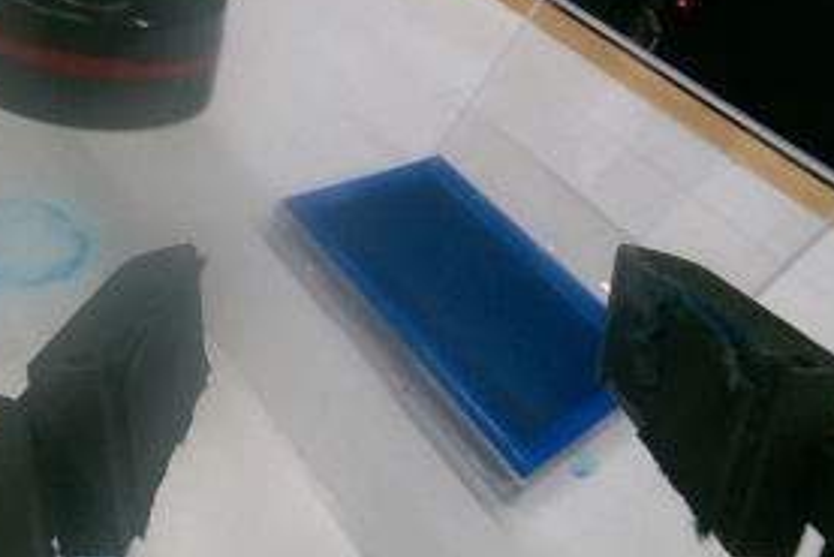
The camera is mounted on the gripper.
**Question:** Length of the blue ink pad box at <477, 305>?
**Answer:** 12.9 centimetres

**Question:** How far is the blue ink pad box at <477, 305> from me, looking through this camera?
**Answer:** 23.8 centimetres

